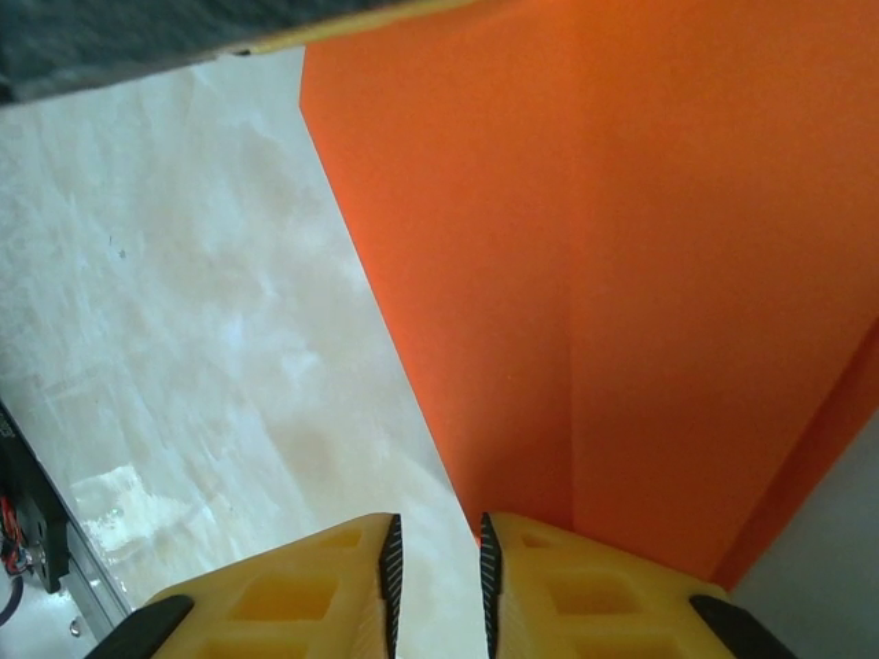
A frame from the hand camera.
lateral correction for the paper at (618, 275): right
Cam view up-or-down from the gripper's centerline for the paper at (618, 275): up
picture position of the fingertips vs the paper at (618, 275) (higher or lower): lower
